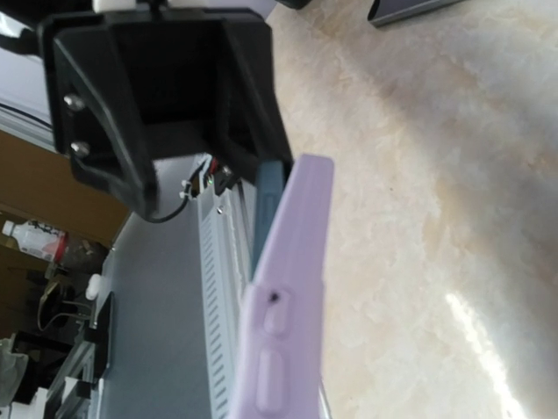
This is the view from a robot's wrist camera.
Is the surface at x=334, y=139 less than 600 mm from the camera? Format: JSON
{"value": true}

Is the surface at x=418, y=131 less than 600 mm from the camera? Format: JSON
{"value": true}

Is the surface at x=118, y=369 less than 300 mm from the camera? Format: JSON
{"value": false}

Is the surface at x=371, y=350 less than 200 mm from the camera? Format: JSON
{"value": false}

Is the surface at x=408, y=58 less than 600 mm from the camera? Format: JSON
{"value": true}

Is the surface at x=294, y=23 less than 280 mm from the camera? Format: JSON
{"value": false}

